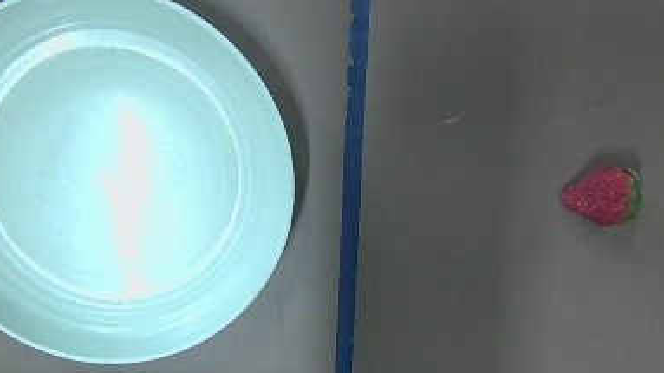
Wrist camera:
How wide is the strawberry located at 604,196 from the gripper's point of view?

Something like 39 mm.

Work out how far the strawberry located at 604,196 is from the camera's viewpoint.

About 411 mm from the camera.

